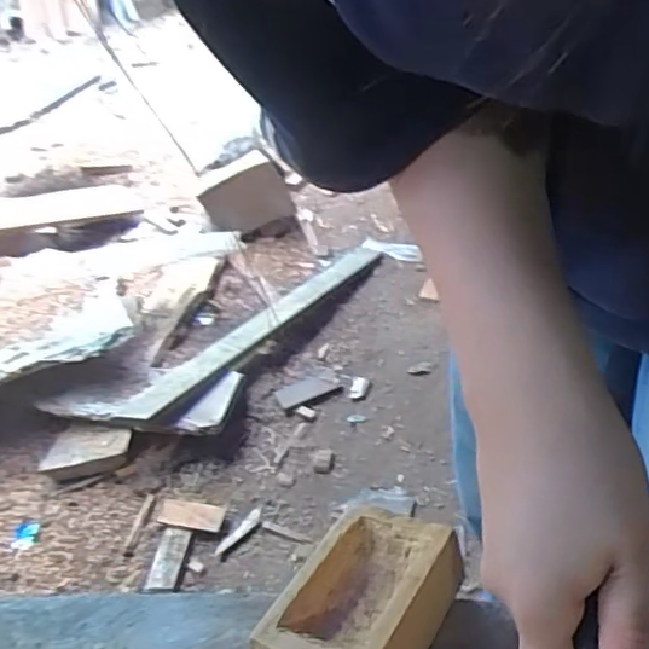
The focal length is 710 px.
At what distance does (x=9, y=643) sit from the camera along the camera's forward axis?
0.40m

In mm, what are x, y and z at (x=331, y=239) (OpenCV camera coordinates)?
(31, -235, 2133)

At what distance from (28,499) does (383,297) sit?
928 mm

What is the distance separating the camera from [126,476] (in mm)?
1440

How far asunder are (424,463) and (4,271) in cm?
119.4

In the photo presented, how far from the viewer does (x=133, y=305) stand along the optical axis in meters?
1.95

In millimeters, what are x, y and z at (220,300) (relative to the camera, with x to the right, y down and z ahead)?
(-256, -53, 1918)

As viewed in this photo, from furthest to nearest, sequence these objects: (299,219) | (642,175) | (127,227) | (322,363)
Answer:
1. (127,227)
2. (299,219)
3. (322,363)
4. (642,175)

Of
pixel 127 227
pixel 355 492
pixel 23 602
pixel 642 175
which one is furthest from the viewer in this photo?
pixel 127 227

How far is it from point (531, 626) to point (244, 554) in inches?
42.22

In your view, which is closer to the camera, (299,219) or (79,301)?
(79,301)

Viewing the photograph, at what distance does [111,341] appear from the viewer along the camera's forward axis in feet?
5.06

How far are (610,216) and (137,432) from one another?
1242mm

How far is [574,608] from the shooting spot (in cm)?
24.9

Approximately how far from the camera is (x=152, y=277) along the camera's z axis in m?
2.09

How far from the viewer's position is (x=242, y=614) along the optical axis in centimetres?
39.4

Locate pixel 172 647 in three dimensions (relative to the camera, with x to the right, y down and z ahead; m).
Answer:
(-0.082, 0.175, 0.383)

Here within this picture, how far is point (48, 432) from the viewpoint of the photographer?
1.55 meters

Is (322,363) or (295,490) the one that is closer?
(295,490)

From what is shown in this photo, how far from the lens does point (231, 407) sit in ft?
4.83

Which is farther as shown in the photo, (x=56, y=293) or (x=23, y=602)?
(x=56, y=293)

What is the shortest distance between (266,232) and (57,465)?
3.096ft

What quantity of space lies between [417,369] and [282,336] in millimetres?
338
